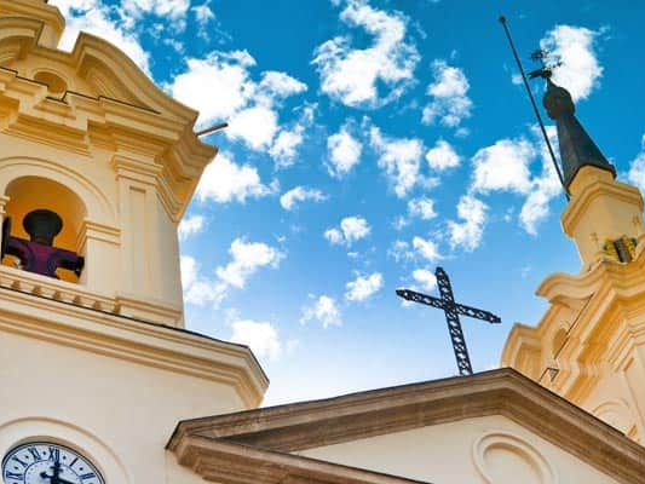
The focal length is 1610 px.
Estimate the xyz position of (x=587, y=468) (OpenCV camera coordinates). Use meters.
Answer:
(2.64, 2.26, 15.98)

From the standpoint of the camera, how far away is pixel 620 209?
22.7 metres

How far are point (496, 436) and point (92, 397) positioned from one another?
4.13 metres

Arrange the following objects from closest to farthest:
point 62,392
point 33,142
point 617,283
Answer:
point 62,392, point 33,142, point 617,283

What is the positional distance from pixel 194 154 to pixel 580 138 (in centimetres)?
823

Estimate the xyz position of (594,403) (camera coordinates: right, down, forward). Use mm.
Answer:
(3493, 2073, 20548)

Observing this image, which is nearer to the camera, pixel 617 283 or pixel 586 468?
pixel 586 468

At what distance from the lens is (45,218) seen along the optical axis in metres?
16.8

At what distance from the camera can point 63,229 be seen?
56.0 ft

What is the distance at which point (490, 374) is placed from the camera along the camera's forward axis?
15.9 metres

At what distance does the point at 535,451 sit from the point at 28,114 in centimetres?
637

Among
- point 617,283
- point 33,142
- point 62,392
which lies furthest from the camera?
point 617,283

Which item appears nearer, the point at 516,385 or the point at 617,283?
the point at 516,385

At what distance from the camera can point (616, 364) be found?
20.1 m

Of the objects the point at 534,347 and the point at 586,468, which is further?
the point at 534,347

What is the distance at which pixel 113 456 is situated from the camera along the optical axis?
13.6 meters

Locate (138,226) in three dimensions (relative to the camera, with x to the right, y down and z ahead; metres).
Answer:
(-1.90, -0.16, 16.67)

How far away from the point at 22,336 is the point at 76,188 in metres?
2.94

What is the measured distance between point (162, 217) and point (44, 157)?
138cm

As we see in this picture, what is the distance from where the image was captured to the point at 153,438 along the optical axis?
45.8 feet

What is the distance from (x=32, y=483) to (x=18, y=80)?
587 centimetres

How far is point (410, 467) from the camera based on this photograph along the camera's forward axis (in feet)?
49.2

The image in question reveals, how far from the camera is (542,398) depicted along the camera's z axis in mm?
16006
